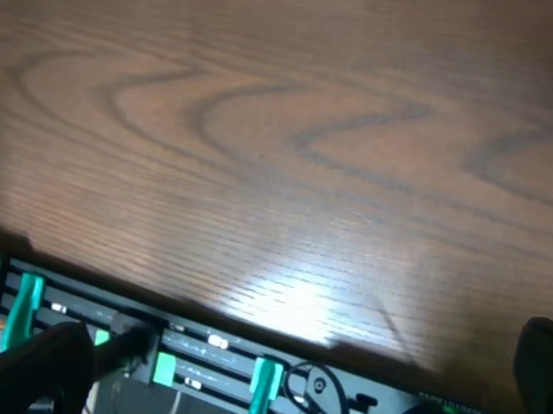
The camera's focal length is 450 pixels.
depth to pixel (241, 256): 38 centimeters.
d_depth(pixel (46, 231), pixel (65, 348)): 36 centimeters.
nearer the camera, pixel (175, 241) or pixel (442, 312): Pixel (442, 312).
estimated depth of pixel (390, 87): 34 centimeters.
pixel (527, 76) z-depth: 31 centimeters.
